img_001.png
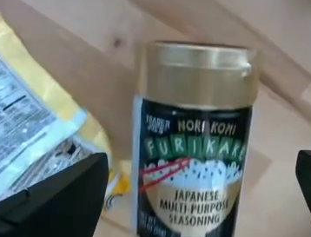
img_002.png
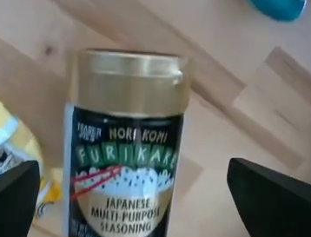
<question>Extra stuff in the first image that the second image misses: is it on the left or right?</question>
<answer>left</answer>
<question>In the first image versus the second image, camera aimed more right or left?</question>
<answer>left</answer>
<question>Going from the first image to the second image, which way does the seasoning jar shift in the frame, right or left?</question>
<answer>left</answer>
